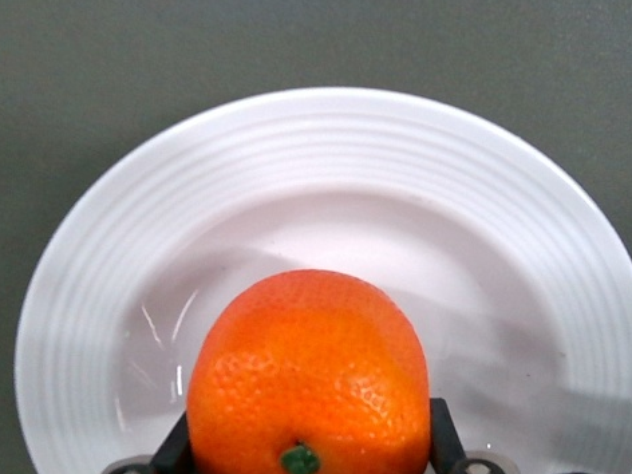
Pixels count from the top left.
Depth-wise, which is further back, the orange at (308, 405) or the surface at (526, 83)?
Answer: It's the surface at (526, 83).
How far would I have to move to get from the surface at (351, 20) to the orange at (308, 405) in a straight line? Roughly is fine.
Answer: That's roughly 13 centimetres.
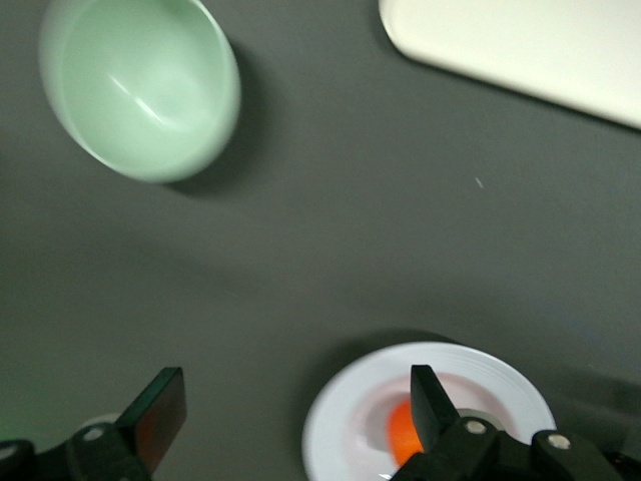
How far would I have to move to get from the plate at (345, 430) to the surface at (591, 356) in a straight line? Roughly is fine.
Answer: That's roughly 23 centimetres.
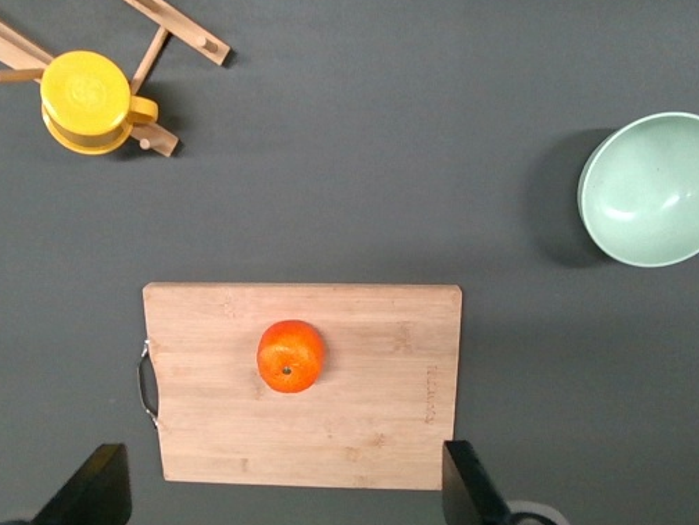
How far would I have to move to get from the surface at (95, 461) to the surface at (248, 402) in a straight line? Roughly is fine.
Answer: That's roughly 46 centimetres.
